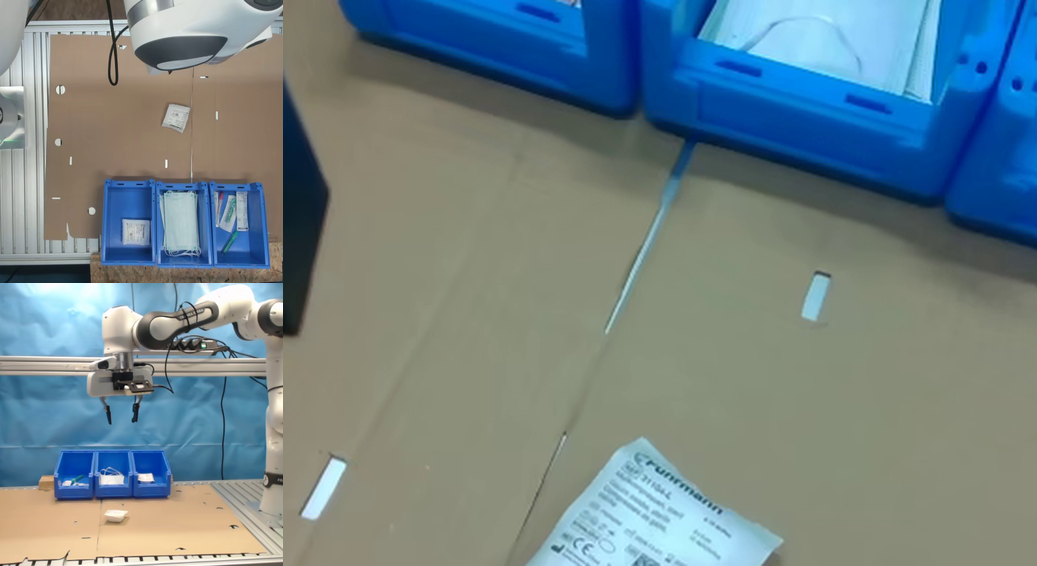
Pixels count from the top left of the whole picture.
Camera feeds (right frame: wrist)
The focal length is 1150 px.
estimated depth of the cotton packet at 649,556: 42.2 centimeters.
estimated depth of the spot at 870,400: 49.8 centimeters.
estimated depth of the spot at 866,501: 47.1 centimeters.
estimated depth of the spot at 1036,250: 54.7 centimeters.
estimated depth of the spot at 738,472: 47.4 centimeters.
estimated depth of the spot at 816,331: 51.6 centimeters.
